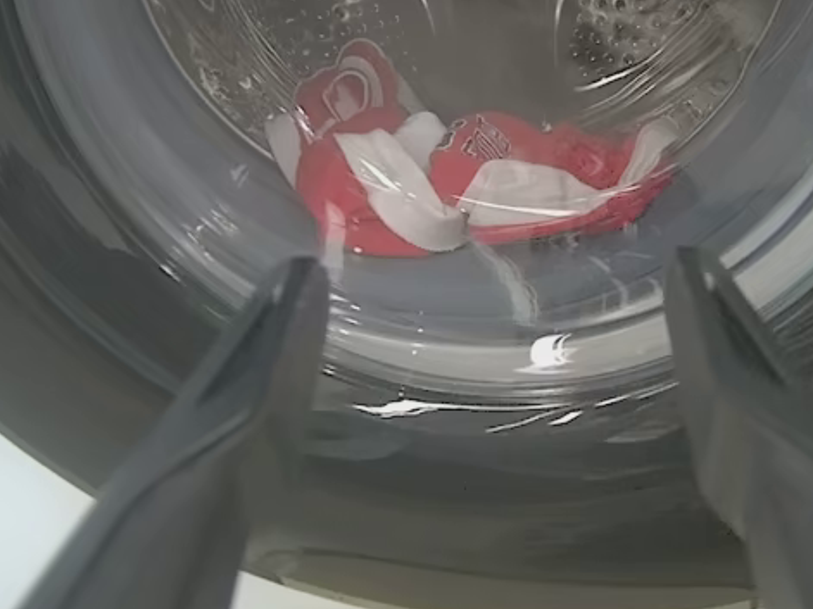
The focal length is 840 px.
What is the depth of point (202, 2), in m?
0.35
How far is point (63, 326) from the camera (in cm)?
31.2
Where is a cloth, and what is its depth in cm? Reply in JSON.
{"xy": [413, 185], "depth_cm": 40.2}
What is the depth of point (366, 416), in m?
0.36
